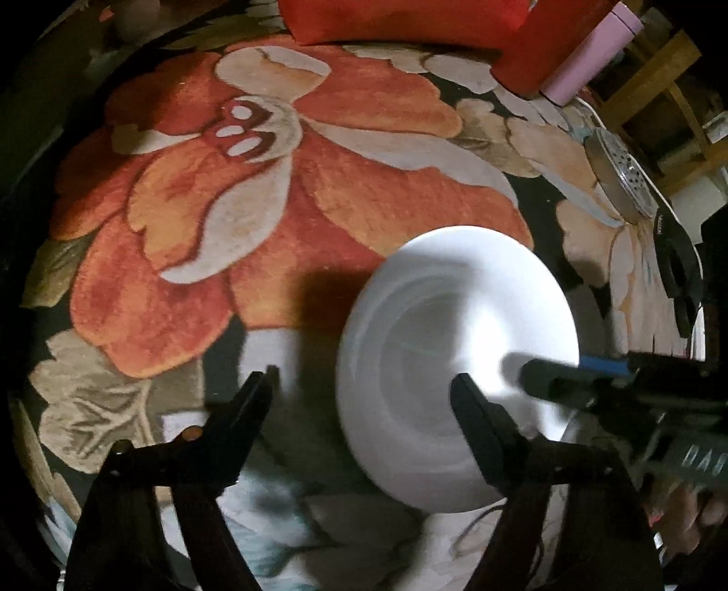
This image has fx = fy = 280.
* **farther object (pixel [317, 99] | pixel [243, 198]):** Pixel [317, 99]
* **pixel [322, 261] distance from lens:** 5.6 inches
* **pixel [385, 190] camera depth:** 6.2 inches
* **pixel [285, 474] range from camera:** 4.6 inches
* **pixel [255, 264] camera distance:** 5.3 inches
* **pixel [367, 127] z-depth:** 6.6 inches
